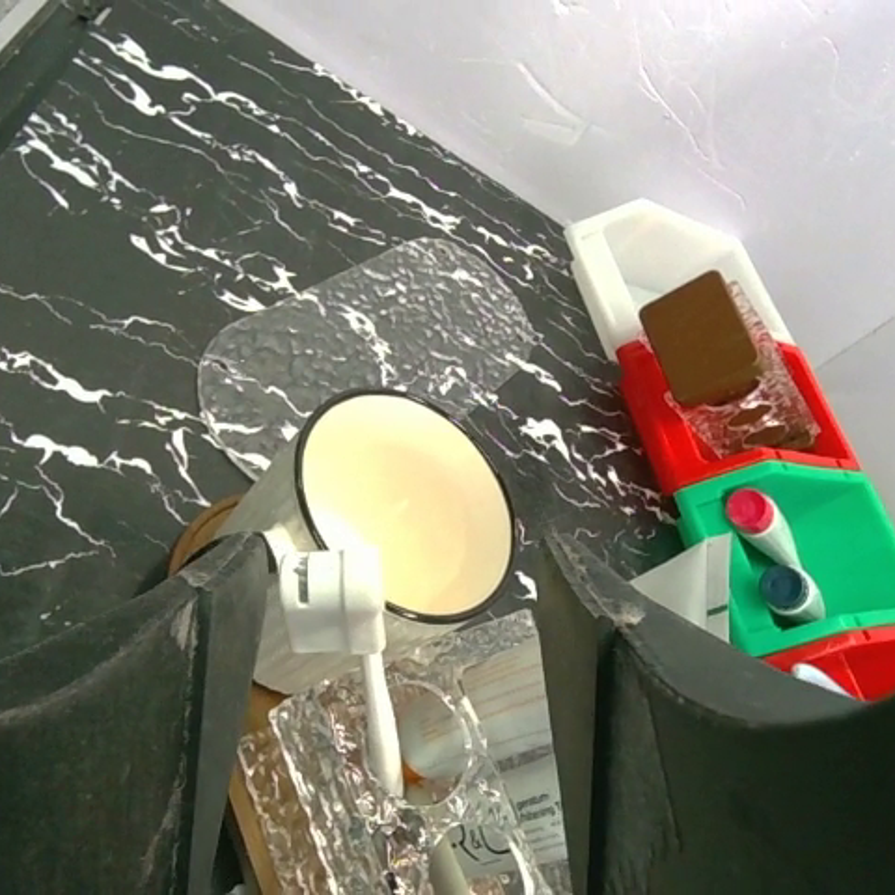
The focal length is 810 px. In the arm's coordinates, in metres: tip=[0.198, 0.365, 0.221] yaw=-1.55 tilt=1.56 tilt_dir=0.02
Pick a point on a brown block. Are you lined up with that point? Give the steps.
Brown block: pixel (698, 336)
Where the gripper would land, going straight down: (346, 592)
Offset right in the picture ≈ 0.281 m
Offset up in the picture ≈ 0.310 m
Picture right, in the arm's axes = (cos(yaw), sin(yaw)) = (cos(-1.55), sin(-1.55)) = (0.021, -1.000)
Picture up, in the arm's axes = (-sin(yaw), cos(yaw)) = (1.000, 0.021)
Move = offset right · picture right + offset up · picture up = 0.281 · (0.021, -1.000) + 0.310 · (1.000, 0.021) = (0.316, -0.274) m
Goal = tip + move = (0.198, 0.365) + (0.316, -0.274) = (0.514, 0.091) m
Distance to move = √(0.316² + (-0.274)²) = 0.418 m
Lined up (within 0.02 m)? 0.418 ≥ 0.02, so no
